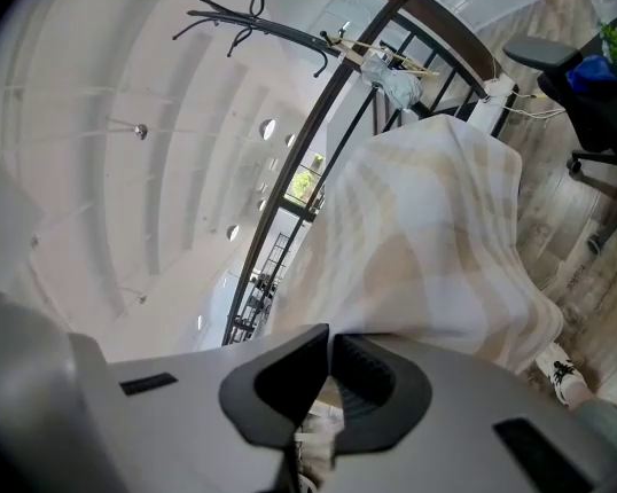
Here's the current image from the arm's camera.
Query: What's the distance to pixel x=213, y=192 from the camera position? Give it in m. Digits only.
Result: 5.269
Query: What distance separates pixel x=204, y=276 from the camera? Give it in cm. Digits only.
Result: 574.2
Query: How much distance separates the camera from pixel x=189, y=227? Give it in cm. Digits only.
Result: 501.1
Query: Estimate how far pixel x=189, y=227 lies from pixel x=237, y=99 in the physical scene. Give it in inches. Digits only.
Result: 157.0
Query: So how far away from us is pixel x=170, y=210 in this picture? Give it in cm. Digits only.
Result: 393.0
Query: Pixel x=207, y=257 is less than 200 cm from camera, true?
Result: No.
